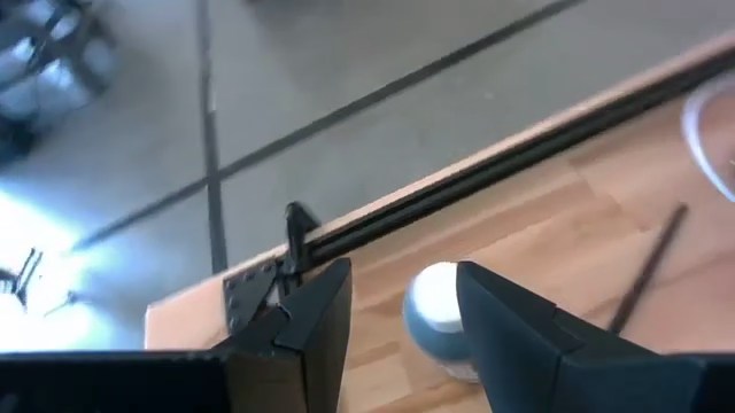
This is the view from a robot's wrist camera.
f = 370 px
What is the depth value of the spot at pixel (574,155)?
0.34 m.
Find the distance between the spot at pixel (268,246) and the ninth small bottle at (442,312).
1.34 m.
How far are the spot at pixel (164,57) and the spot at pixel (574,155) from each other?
2.80 m.
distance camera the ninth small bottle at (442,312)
0.20 m.
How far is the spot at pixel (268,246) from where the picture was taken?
1.46 m.
